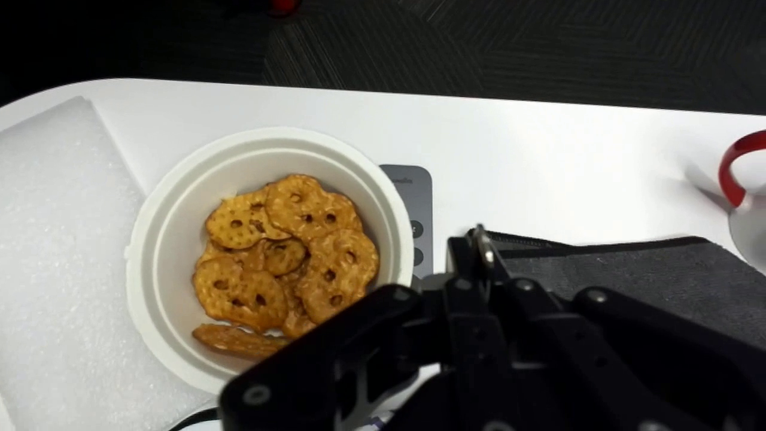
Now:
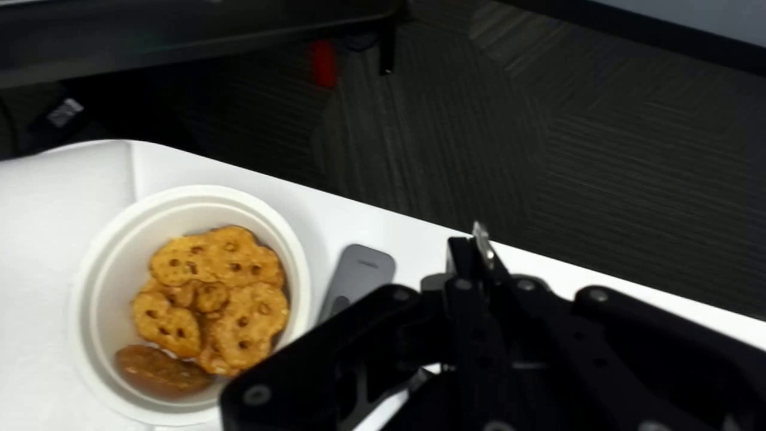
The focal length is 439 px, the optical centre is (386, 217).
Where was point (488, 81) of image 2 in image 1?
[411, 34]
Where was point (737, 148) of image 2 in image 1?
[647, 50]
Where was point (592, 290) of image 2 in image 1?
on the gripper
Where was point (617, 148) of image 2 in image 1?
[546, 72]
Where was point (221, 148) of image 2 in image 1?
hidden
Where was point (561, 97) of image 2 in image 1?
[483, 35]
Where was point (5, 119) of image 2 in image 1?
out of view
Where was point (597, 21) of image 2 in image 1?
out of view
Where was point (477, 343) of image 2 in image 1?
on the gripper
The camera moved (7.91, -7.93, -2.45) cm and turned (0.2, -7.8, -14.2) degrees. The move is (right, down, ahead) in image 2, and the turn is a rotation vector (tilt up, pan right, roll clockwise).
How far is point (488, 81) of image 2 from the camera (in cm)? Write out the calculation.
Same point in image 1: (411, 34)
Lens distortion: small
Corrected for the turn = (411, 34) rotated by (-0.2, 7.8, 14.2) degrees = (517, 51)
Shift in y = 51 - 81 = -30 px
Pixels from centre = 51 - 217 = -166 px
Depth = (focal length * move down - pixels from centre * move ahead) / shift = (439 * (-7.93) - (-166) * (-2.45)) / (-30) = (-3481.27 - 406.7) / (-30) = -3887.97 / (-30) = 129.6 cm
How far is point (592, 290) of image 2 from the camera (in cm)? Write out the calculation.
Same point in image 1: it moves with the camera, so can't triangulate
Estimated depth: about 12.2 cm
